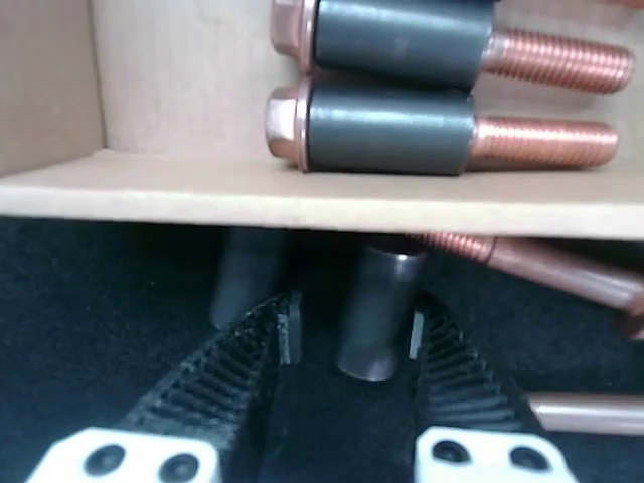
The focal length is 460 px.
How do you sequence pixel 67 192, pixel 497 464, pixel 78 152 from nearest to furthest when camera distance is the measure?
pixel 497 464, pixel 67 192, pixel 78 152

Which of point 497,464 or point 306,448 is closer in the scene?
point 497,464

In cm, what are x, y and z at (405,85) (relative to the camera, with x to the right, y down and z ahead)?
(2.2, -3.8, 11.5)

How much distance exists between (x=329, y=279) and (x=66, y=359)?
10.4 centimetres

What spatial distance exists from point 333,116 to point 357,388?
0.088m

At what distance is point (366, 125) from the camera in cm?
10.8

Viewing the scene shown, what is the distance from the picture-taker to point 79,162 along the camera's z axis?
0.411 ft

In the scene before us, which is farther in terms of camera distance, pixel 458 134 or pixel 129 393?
pixel 129 393

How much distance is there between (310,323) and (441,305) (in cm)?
4.5

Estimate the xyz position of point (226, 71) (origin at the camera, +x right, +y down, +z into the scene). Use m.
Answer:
(-0.025, -0.046, 0.130)

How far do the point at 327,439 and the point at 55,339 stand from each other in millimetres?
104

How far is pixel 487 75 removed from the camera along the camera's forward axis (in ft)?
0.395

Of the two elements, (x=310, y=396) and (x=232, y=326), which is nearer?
(x=232, y=326)

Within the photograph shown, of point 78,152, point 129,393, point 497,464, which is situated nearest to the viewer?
point 497,464

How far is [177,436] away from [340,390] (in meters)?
0.077

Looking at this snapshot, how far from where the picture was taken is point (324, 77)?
0.122 meters

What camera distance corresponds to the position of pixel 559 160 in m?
0.114

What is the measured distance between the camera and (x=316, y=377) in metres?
0.150

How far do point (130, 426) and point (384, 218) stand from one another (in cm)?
5.9

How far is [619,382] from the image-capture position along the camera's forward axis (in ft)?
0.439

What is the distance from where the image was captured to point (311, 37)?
0.108 meters

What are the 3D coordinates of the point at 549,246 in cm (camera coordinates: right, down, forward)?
(6.1, 0.3, 12.0)

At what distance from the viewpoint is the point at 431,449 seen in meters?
0.072
